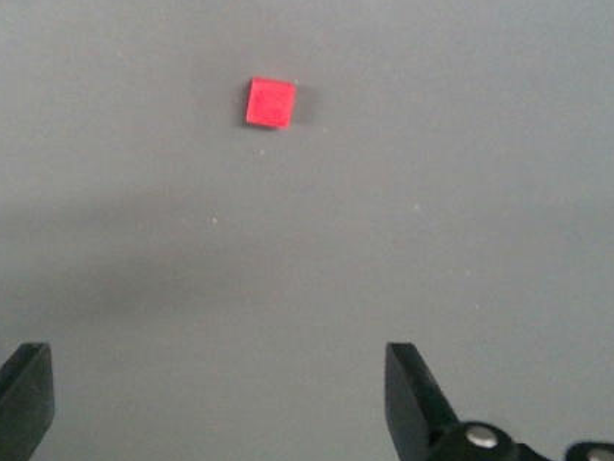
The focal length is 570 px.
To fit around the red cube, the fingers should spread 3.7 cm.
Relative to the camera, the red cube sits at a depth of 48.2 cm.
